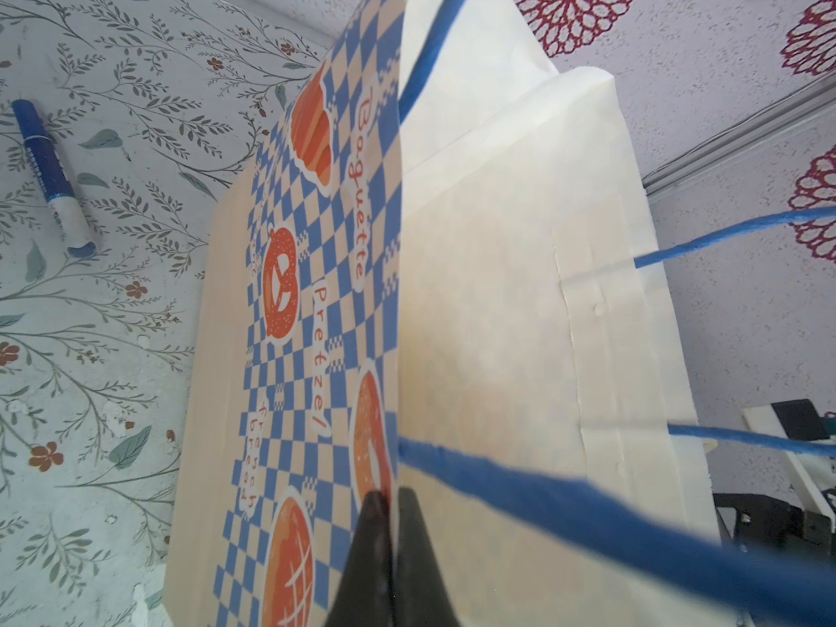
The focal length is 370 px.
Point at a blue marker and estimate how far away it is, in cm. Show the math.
Position in the image: (56, 189)
Edges: (19, 100), (85, 256)
Size in the image = √((85 - 19)² + (256 - 100)²) = 169 px
Physical size ≈ 13.6 cm
Depth = focal length · physical size / size in the image = 370 · 13.6 / 169 = 29.8 cm
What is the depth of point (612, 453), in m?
0.217
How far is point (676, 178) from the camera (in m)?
0.762
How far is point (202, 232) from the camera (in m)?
0.352
